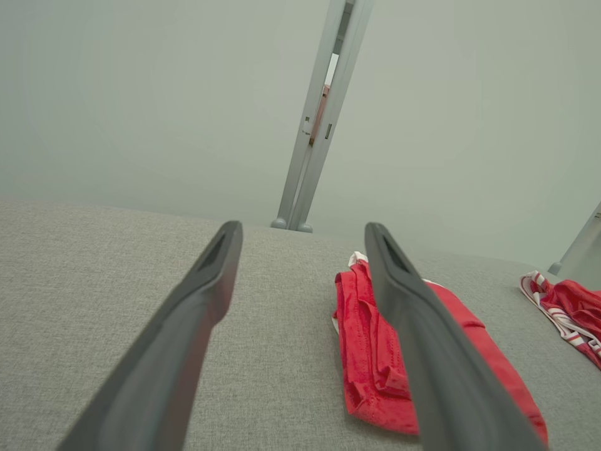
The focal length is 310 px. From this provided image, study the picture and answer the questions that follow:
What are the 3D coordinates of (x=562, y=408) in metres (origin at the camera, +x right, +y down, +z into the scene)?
(0.252, 0.177, 0.292)

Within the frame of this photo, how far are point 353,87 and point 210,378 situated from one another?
63.7 cm

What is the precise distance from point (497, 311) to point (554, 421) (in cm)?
15.3

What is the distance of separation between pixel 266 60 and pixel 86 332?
0.581m

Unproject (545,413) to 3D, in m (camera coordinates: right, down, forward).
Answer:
(0.226, 0.173, 0.281)

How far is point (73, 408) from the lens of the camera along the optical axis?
0.184 meters

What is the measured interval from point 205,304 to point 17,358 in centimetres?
22.2

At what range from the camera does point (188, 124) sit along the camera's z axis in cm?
64.6

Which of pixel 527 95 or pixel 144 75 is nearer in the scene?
pixel 144 75

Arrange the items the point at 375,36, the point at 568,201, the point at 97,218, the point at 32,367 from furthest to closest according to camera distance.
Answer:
1. the point at 568,201
2. the point at 375,36
3. the point at 97,218
4. the point at 32,367

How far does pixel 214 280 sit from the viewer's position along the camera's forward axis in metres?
0.080

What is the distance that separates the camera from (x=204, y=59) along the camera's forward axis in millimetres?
593

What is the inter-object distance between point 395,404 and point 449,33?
739mm

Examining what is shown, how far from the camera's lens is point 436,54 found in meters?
0.666

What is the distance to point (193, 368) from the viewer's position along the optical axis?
6.9cm

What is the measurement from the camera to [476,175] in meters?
0.835

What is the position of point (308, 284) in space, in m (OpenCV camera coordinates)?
(0.009, 0.067, 0.352)

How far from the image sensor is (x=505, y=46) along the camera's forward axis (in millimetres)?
684

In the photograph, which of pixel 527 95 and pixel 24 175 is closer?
pixel 24 175

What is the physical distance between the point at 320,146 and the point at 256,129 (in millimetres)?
154

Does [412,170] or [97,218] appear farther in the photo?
[412,170]

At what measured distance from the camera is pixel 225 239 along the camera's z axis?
0.096m

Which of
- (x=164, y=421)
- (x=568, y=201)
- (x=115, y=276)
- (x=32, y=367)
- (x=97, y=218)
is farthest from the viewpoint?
(x=568, y=201)
